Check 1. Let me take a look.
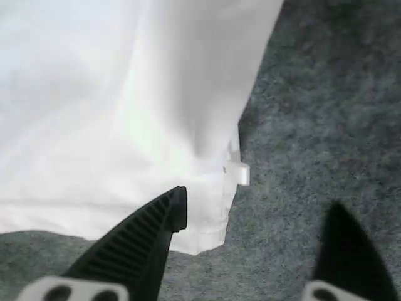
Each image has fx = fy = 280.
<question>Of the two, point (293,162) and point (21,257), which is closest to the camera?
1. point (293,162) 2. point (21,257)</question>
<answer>1.</answer>
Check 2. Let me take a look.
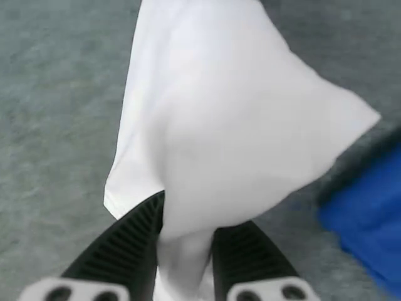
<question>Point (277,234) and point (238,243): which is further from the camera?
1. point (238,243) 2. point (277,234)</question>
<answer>2.</answer>
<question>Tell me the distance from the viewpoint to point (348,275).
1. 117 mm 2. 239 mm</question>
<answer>2.</answer>
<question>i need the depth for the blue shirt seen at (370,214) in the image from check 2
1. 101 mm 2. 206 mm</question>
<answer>2.</answer>
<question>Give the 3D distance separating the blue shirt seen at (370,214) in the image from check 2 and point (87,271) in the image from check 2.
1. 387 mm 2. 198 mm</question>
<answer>2.</answer>
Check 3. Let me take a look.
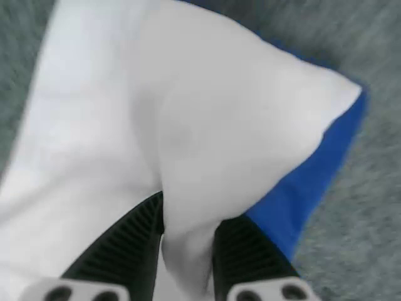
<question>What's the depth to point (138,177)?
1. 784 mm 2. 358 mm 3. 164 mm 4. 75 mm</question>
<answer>3.</answer>
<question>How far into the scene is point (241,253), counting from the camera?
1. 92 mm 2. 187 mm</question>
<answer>1.</answer>
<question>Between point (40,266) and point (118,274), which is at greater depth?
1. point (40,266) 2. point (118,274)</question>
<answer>1.</answer>
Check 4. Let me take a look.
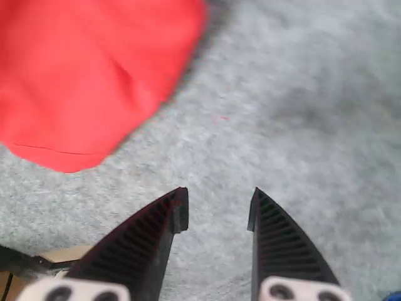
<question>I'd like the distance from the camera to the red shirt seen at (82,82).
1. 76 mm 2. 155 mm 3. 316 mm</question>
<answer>2.</answer>
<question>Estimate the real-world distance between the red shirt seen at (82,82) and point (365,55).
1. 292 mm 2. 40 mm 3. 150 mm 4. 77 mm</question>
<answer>3.</answer>
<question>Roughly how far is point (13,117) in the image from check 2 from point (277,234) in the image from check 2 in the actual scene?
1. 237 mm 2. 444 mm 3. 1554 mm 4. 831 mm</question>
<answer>1.</answer>
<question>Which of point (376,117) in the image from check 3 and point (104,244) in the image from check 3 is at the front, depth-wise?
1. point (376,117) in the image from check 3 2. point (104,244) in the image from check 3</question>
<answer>2.</answer>
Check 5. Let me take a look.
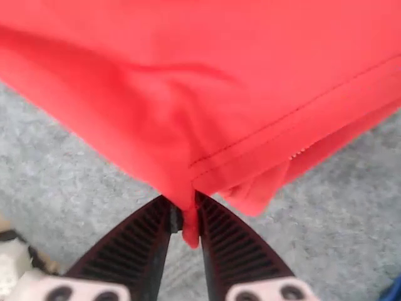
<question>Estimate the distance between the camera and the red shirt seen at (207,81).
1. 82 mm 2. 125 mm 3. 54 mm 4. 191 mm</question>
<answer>2.</answer>
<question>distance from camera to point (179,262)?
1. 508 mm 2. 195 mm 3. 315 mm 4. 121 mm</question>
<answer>2.</answer>
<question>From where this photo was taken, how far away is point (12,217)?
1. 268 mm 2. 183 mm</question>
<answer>2.</answer>
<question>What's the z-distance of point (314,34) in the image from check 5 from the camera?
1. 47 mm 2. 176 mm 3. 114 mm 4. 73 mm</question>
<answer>3.</answer>
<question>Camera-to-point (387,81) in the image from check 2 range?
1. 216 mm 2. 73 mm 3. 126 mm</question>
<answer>1.</answer>
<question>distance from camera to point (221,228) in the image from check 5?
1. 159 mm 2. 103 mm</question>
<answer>2.</answer>
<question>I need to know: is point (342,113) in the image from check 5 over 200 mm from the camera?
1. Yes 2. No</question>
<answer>2.</answer>
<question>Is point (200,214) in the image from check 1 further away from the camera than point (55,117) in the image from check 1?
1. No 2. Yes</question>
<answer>2.</answer>
